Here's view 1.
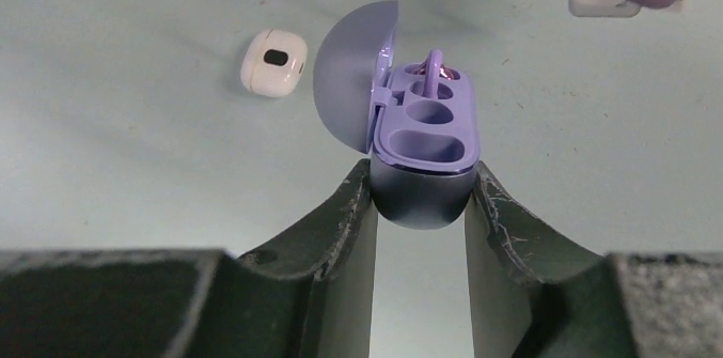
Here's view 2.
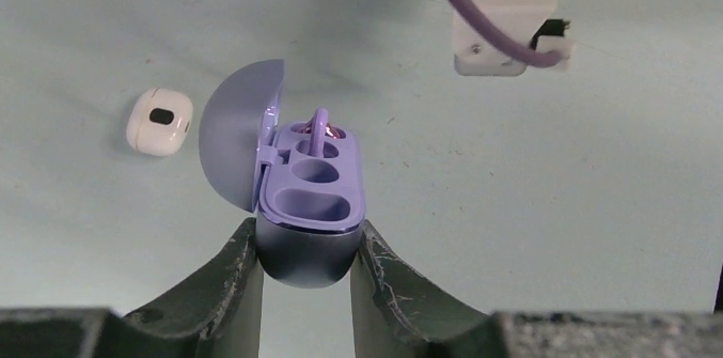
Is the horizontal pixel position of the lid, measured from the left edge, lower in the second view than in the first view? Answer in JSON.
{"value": "yes"}
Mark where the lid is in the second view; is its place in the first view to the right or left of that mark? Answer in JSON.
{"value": "right"}
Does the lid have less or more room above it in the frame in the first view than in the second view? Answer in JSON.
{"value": "less"}
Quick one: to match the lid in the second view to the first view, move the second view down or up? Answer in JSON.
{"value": "up"}
